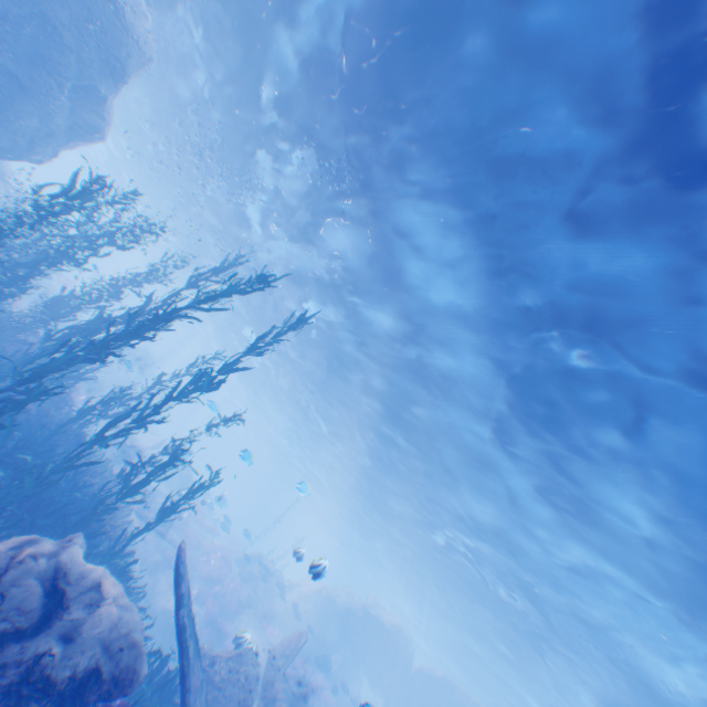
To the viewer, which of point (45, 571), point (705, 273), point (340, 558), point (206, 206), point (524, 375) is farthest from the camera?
point (340, 558)

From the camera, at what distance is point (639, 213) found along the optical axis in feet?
23.1

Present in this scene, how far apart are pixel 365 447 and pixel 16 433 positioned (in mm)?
18492

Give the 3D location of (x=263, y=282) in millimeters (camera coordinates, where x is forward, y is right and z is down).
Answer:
(9266, -2360, -1868)

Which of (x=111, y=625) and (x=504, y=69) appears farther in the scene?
(x=504, y=69)

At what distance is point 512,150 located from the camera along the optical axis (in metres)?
8.17

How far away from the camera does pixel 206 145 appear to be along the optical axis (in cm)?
1941

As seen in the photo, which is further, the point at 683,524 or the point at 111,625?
the point at 683,524

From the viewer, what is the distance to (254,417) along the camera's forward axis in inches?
2010

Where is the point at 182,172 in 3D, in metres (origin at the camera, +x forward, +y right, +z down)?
(23.98, -11.58, -12.25)

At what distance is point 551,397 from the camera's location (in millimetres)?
10820

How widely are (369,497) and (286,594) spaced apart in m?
9.15

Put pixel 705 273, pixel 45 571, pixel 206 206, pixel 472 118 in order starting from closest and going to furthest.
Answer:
pixel 45 571, pixel 705 273, pixel 472 118, pixel 206 206

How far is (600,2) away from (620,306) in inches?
223

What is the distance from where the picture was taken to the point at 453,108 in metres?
8.67

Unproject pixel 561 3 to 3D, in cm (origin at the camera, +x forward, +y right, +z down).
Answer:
(635, 374, -628)

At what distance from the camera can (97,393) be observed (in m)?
27.1

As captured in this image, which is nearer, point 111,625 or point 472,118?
point 111,625

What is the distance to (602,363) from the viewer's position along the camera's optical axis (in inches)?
359

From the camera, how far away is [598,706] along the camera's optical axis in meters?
18.5

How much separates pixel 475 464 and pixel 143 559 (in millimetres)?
16458

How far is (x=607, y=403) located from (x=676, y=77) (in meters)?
7.17

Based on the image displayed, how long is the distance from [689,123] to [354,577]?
65871mm
